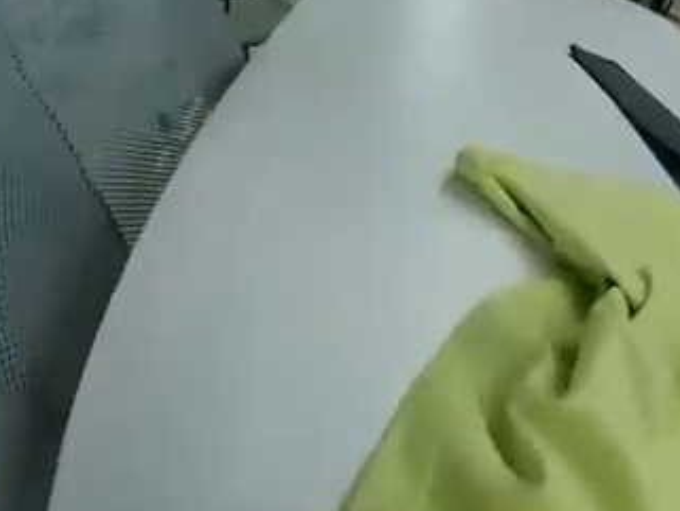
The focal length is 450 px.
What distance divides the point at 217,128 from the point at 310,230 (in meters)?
0.10

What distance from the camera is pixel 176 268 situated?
174mm

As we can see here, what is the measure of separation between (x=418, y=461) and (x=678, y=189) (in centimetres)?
30.1

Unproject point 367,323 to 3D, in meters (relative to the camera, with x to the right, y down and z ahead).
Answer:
(0.010, 0.025, 0.163)

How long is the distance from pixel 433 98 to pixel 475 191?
10.1cm

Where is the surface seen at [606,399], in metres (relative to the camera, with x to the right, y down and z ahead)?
(0.084, 0.044, 0.118)

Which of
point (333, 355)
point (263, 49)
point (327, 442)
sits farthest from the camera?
point (263, 49)

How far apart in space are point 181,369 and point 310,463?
0.06 m

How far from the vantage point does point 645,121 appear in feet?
1.11

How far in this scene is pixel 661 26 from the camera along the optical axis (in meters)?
0.97

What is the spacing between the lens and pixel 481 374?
0.14 meters

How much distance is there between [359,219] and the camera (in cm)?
20.1

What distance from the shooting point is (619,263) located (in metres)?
0.17

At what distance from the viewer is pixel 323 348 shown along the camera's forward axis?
154 mm

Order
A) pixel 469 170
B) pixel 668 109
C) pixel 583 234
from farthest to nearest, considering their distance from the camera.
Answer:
pixel 668 109 → pixel 469 170 → pixel 583 234

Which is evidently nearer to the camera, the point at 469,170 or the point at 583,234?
the point at 583,234

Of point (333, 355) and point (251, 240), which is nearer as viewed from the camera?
point (333, 355)

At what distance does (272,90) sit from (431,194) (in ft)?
0.44

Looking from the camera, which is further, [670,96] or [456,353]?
[670,96]

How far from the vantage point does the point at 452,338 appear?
0.525 ft

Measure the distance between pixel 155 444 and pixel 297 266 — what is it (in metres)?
0.09

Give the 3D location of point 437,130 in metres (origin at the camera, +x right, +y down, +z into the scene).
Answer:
(0.057, -0.077, 0.261)

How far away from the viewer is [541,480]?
107mm
